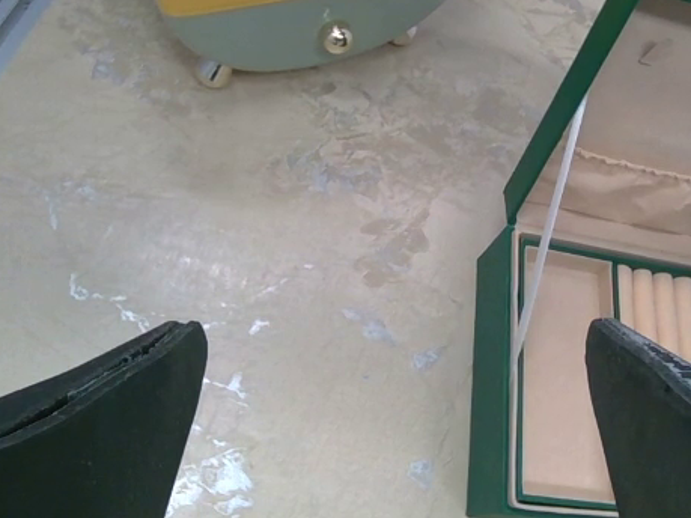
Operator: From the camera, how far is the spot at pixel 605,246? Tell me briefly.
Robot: 40.6 centimeters from the camera.
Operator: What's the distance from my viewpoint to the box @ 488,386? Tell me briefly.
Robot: I'd say 38.9 centimeters.
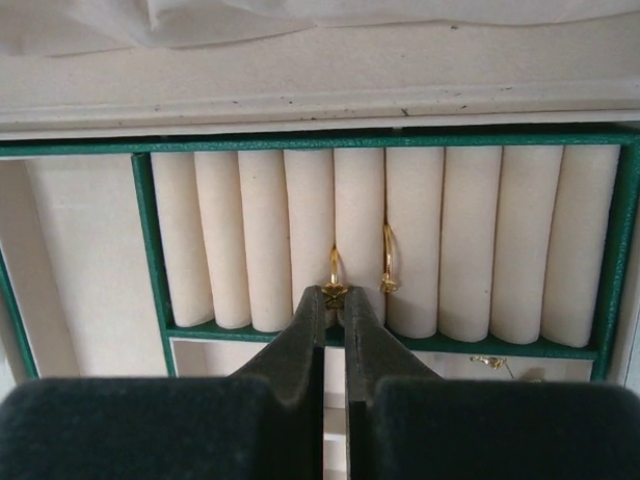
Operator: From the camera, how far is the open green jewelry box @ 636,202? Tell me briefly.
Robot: 11.7 centimeters from the camera.
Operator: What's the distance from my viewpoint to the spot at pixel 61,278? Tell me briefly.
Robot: I'd say 18.9 centimeters.
